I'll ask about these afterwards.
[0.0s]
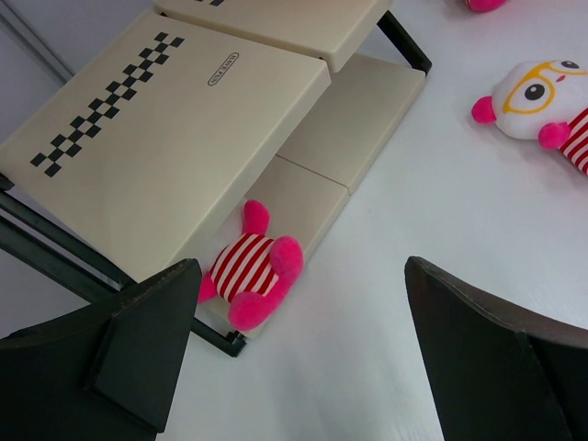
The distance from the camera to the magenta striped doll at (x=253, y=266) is thirty-eight centimetres.
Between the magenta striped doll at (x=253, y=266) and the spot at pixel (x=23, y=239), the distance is twenty-one centimetres.
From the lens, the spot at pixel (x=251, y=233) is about forty-one centimetres away.
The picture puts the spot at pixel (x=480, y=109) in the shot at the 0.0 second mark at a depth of forty-nine centimetres.
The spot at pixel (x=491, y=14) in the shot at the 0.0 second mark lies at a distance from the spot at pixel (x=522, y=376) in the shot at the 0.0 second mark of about seventy-one centimetres.
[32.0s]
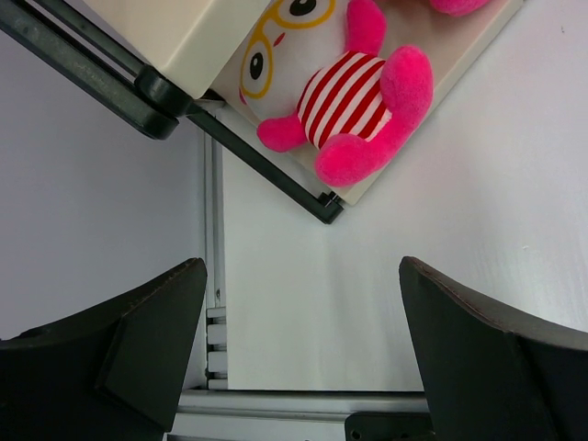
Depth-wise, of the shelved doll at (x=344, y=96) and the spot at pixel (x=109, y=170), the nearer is the shelved doll at (x=344, y=96).
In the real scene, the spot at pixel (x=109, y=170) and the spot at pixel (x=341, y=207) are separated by twenty-five centimetres, point to point.
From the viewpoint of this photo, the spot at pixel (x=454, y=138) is thirty-one centimetres away.
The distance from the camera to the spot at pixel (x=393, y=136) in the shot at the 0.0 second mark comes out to fifty-three centimetres.
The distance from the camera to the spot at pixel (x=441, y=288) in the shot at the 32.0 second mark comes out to ten centimetres.
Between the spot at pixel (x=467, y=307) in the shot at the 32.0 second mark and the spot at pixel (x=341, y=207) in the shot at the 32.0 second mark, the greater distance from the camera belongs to the spot at pixel (x=341, y=207) in the shot at the 32.0 second mark.
